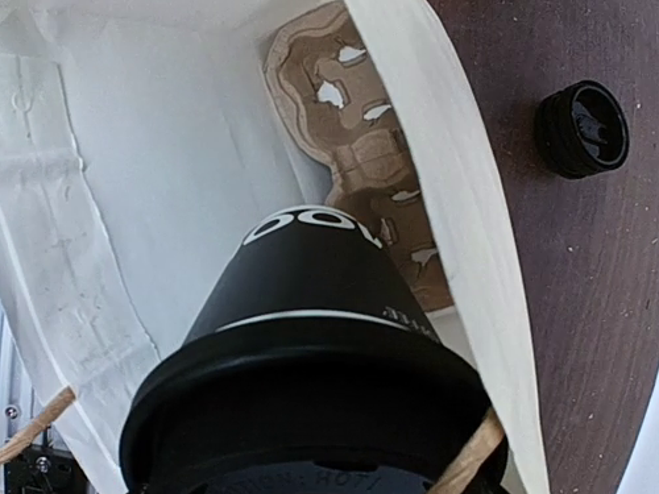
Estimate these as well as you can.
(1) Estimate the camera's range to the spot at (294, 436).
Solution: 2.6in
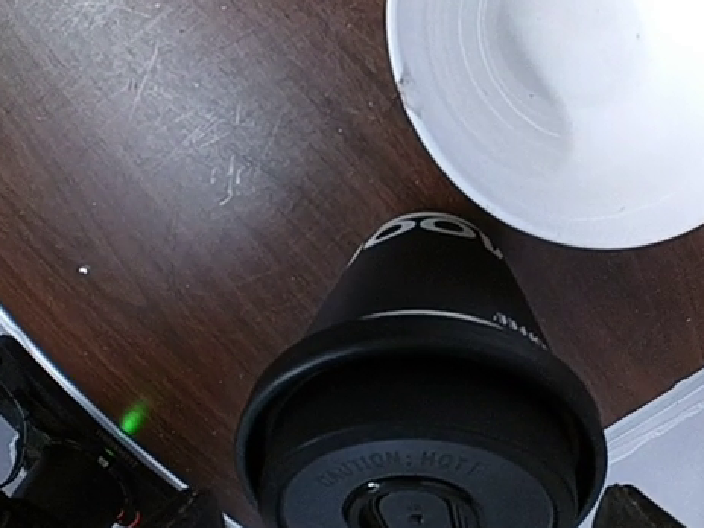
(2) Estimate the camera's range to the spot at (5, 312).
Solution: 10.3in
